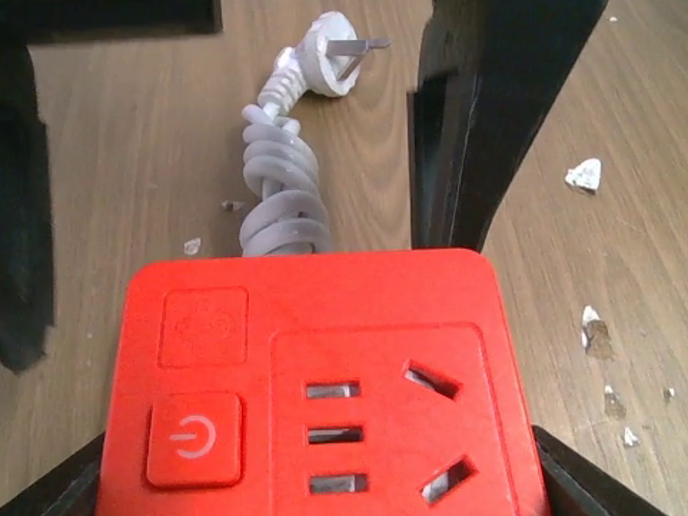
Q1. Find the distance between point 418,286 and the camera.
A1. I'd say 0.086 m.

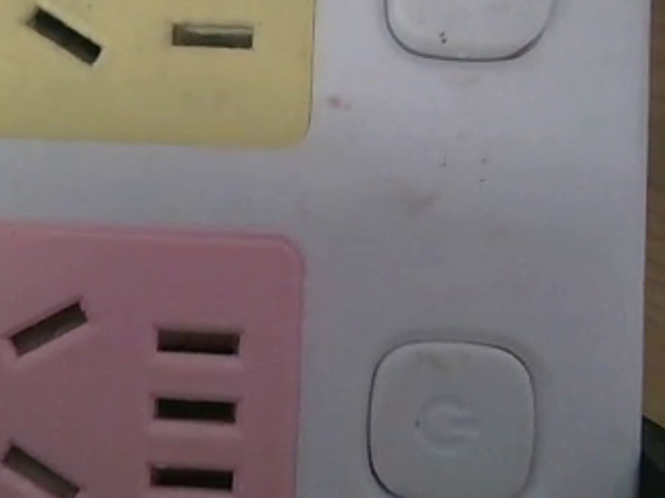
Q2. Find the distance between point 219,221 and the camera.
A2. I'd say 0.072 m.

